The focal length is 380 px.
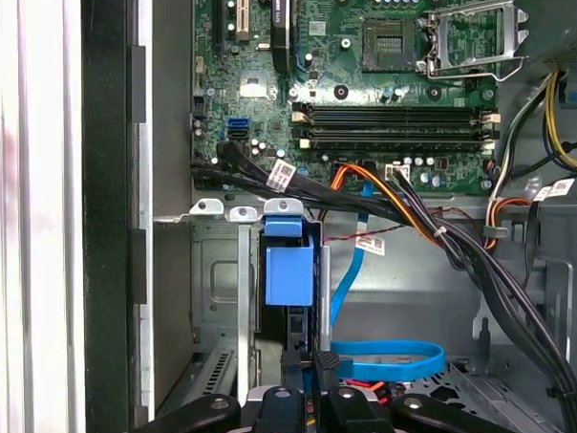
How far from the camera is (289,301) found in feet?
0.559

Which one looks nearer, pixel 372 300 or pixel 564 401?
pixel 564 401

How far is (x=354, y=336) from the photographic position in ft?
1.085

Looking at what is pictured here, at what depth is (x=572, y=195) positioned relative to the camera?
0.228m

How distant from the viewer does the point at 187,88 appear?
295 mm

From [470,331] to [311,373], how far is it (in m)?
0.233

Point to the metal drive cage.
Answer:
[219,276]

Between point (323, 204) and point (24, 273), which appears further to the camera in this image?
point (24, 273)

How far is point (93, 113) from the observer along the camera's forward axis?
153mm

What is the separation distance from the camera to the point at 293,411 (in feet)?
0.336

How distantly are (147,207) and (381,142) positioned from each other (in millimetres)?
193

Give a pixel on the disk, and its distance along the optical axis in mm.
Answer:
(288, 270), 170 mm

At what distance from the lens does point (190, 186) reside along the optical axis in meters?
0.308

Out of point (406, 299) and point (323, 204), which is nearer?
point (323, 204)

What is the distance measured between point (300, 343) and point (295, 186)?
0.345 ft

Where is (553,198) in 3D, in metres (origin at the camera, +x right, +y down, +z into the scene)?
(0.168, -0.011, 0.240)

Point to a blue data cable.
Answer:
(393,371)

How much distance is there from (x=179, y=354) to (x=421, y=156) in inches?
9.46

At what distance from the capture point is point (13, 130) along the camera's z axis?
13.01 inches

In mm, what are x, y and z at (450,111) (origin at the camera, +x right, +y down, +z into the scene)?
(129, -84, 303)
